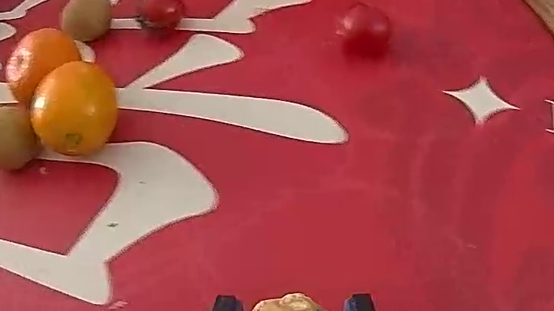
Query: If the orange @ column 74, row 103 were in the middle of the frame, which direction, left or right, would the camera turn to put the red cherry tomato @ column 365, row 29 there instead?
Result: right
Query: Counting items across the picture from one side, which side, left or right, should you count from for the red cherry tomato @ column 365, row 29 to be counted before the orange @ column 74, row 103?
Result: right
